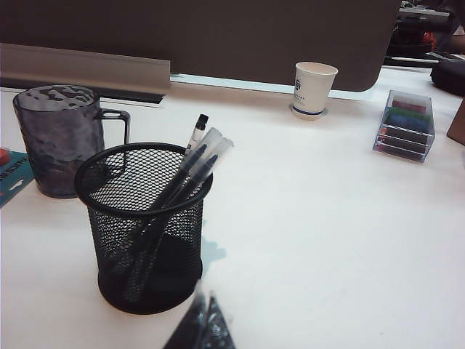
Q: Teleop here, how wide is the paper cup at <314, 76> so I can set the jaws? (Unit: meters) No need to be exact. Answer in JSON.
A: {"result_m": 0.06}
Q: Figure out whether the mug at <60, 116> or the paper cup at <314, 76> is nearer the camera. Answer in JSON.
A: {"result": "mug"}
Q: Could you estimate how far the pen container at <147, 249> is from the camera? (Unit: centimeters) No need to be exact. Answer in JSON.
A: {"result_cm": 22}
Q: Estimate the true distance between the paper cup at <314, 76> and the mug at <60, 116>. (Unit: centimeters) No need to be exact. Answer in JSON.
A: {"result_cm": 40}
